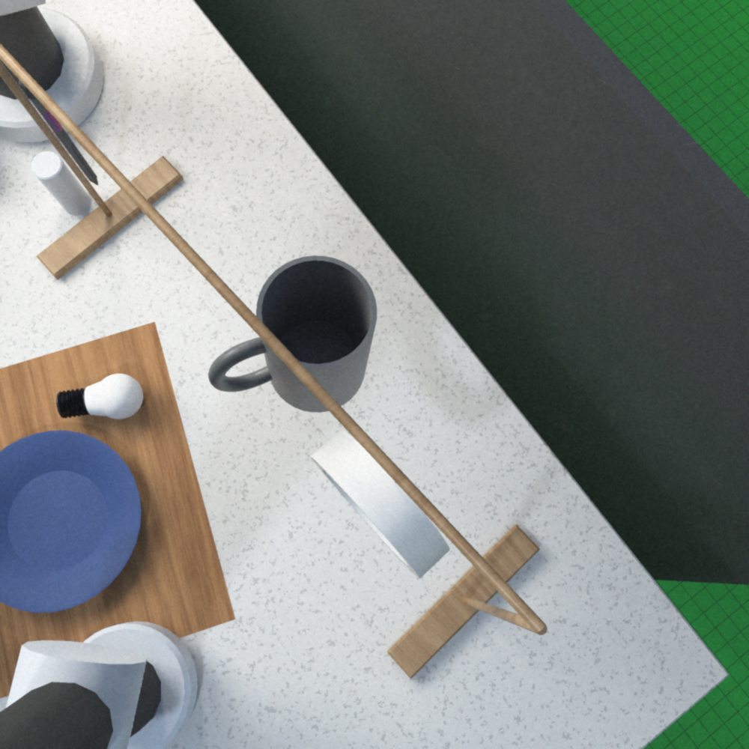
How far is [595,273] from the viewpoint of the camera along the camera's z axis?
74.0cm

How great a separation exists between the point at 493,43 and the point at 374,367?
0.303 m

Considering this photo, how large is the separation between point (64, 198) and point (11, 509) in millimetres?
296

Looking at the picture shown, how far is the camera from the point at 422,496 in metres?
0.390

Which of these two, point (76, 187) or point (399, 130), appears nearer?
point (76, 187)

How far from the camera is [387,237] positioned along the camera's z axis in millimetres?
1276

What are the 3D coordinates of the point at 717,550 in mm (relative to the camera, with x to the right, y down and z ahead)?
(396, 203, 895)

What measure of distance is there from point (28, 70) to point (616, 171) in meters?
0.551

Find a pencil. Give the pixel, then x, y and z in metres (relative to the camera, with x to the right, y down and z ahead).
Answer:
(61, 135), at (-0.210, -0.160, 0.522)

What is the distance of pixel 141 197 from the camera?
42.8cm

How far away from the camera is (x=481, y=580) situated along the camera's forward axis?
2.247 feet

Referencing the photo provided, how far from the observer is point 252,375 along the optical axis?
502 millimetres

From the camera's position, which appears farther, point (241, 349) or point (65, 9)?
point (65, 9)

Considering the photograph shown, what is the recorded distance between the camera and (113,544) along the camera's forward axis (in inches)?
27.23

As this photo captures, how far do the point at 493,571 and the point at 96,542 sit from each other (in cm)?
44.6

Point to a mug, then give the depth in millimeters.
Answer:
(312, 329), 541 millimeters

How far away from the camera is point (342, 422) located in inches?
15.71

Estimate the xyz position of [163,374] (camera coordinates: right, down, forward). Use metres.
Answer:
(-0.201, 0.000, 0.740)

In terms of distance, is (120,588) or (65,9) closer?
(120,588)
